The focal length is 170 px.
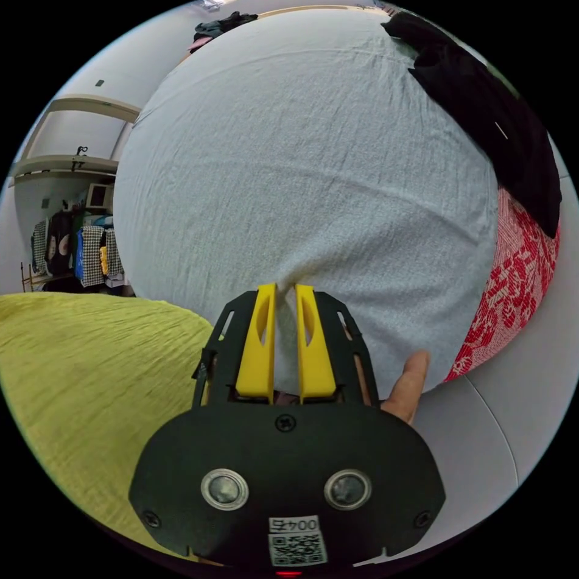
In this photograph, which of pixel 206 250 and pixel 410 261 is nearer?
pixel 410 261

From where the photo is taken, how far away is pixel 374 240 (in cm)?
20.4

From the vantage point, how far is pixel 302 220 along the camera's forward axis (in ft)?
0.76

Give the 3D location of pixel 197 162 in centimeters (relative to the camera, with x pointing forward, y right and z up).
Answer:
(27.3, -19.7, 27.5)

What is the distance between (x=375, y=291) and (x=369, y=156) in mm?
194

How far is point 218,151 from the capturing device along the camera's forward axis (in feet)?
0.83

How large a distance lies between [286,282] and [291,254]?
0.138 feet

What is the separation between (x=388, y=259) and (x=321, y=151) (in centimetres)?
18.5

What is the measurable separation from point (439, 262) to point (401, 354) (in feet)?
0.47

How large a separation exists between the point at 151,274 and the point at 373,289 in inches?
20.48

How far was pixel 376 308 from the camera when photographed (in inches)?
8.57

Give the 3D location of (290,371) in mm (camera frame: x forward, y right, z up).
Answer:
(278, 2, -143)

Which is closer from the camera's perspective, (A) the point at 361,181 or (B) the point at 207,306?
(A) the point at 361,181

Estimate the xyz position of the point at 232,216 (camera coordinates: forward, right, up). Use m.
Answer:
(0.266, -0.097, 0.125)

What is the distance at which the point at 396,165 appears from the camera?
6.80 inches

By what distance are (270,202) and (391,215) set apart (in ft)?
0.58

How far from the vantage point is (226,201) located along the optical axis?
0.872 feet

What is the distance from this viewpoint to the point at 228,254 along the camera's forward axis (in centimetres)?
28.0

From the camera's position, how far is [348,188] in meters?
0.20

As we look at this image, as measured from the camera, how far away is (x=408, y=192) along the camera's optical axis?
17.5 cm
